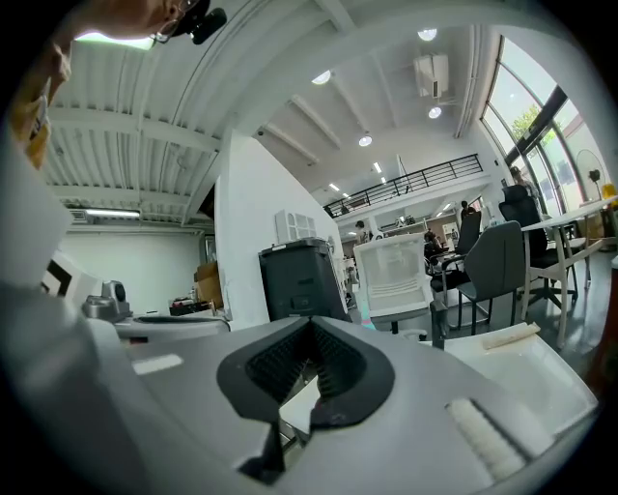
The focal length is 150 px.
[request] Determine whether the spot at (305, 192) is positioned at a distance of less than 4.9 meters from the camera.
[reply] yep
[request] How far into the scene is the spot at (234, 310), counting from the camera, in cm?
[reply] 101.2 centimeters
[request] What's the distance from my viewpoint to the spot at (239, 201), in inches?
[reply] 45.7 inches
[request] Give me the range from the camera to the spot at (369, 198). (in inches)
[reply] 216.3 inches
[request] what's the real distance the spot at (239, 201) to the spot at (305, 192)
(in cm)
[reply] 292.4 centimeters
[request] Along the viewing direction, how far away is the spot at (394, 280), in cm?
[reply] 84.6 centimeters
